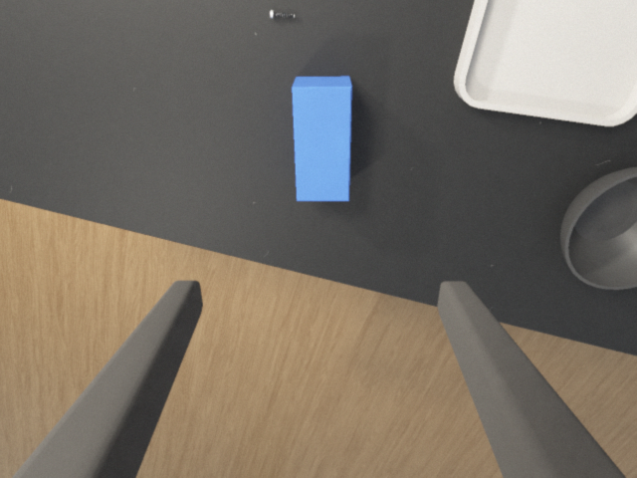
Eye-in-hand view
Input: how far away is the bowl near (603, 232) from the camera in this shot
Roughly is fine.
Output: 42 centimeters.
Input: Depth to the bolt near (281, 15), please. Roughly is fine.
Output: 33 centimeters.
Input: What's the z-distance of the spot at pixel (316, 370) from the camera? Roughly is fine.
Output: 138 centimeters.
Input: What's the distance to the spot at pixel (96, 170) from the camera position? Roughly is fine.
Output: 40 centimeters.
